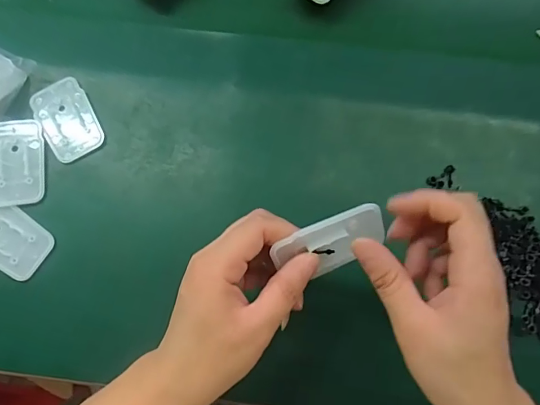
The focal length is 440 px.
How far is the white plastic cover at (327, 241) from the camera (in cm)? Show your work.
Opposite edges: (275, 268), (383, 220)
Actual size ~ 7.1 cm
Size in pixels = sqrt((383 - 275)**2 + (268 - 220)**2) = 118 px
Depth = focal length * actual size / size in pixels = 440 * 7.1 / 118 = 26.5 cm
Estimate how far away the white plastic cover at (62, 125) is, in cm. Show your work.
Opposite edges: (48, 85), (86, 154)
Actual size ~ 6.6 cm
Size in pixels = sqrt((86 - 48)**2 + (154 - 85)**2) = 79 px
Depth = focal length * actual size / size in pixels = 440 * 6.6 / 79 = 36.8 cm
